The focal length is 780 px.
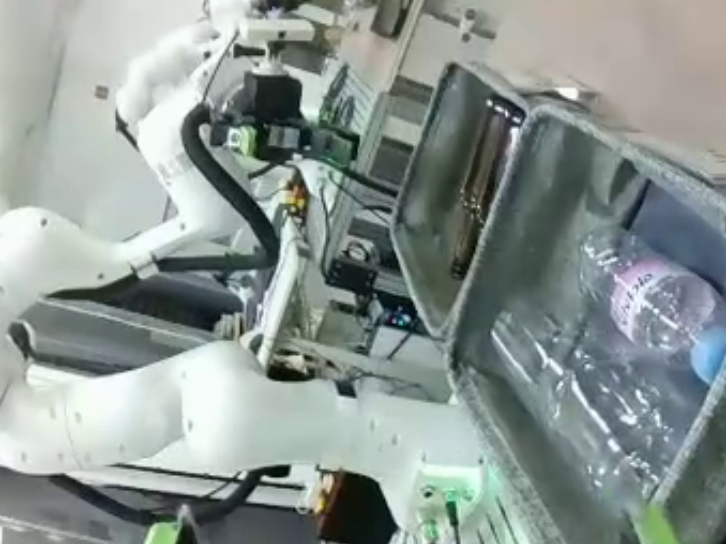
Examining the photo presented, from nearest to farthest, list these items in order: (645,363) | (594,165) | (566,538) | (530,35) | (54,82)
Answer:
(566,538)
(645,363)
(594,165)
(530,35)
(54,82)

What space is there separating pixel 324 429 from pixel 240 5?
1841mm

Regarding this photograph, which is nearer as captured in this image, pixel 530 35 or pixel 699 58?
pixel 699 58

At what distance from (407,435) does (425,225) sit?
0.263 m

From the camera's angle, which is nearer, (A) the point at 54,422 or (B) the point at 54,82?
(A) the point at 54,422

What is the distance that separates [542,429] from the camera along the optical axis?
53.1 cm

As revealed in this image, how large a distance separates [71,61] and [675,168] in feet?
18.471

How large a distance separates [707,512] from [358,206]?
205.9 cm

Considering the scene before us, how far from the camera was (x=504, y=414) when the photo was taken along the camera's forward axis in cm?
53.7

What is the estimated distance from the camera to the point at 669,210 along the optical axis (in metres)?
0.509

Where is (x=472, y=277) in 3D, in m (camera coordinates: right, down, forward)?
(0.081, 0.004, 0.574)

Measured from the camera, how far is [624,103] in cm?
61.9

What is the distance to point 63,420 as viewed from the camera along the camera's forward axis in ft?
2.895

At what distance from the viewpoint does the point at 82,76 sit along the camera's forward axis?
5.349m

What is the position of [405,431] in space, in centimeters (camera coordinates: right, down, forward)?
(5.3, 19.8, 95.0)

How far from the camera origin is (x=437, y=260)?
84.6 cm

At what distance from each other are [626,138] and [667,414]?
0.171 metres

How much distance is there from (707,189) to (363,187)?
200.5cm

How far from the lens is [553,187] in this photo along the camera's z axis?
1.840ft

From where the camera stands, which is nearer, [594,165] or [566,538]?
[566,538]

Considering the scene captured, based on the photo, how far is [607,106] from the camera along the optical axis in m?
0.648

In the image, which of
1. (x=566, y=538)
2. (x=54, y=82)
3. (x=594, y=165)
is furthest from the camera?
(x=54, y=82)

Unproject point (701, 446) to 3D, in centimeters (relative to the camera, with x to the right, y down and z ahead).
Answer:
(14.7, 7.4, 30.9)
